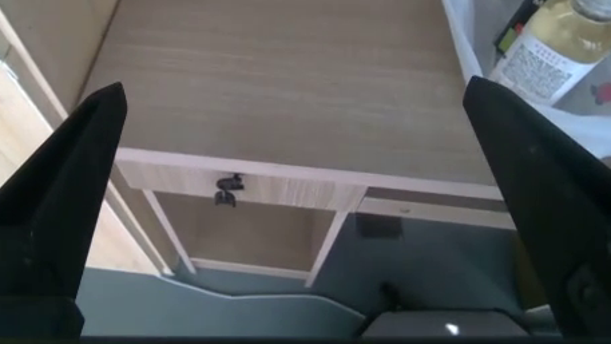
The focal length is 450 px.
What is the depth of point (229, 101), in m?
0.47
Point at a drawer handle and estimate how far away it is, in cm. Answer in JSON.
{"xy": [230, 185], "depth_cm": 46.8}
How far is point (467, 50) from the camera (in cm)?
42.3
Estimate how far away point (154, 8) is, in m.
0.54
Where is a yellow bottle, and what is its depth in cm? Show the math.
Location: (571, 32)
Endpoints: (542, 5), (598, 61)
Size in the image = √((598 − 542)² + (61 − 5)²) = 79 px
Actual size ≈ 6.0 cm
Depth = focal length × actual size / size in the image = 450 × 6.0 / 79 = 34.2 cm
